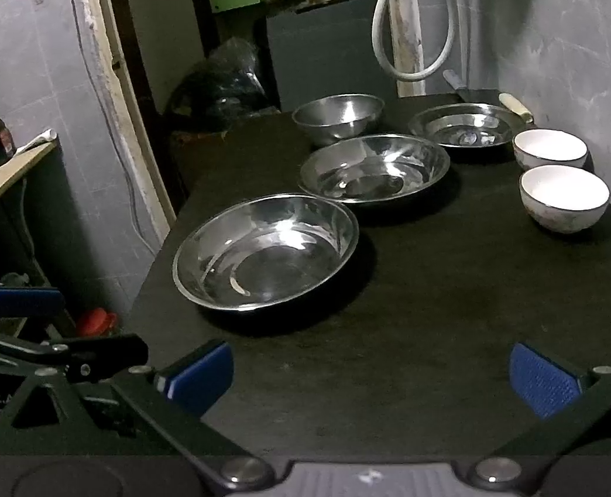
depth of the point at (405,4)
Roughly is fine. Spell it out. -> eighty-three centimetres
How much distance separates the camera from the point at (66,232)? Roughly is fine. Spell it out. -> one hundred twenty-eight centimetres
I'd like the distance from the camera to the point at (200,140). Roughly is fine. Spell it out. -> one hundred ninety-three centimetres
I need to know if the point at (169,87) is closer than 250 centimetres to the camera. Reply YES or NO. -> YES
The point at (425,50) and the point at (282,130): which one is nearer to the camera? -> the point at (282,130)
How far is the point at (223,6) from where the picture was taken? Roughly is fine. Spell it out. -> one hundred ninety-two centimetres
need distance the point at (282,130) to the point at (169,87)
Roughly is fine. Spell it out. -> one hundred forty-eight centimetres
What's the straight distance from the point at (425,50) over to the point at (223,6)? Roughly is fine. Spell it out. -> one hundred forty-eight centimetres
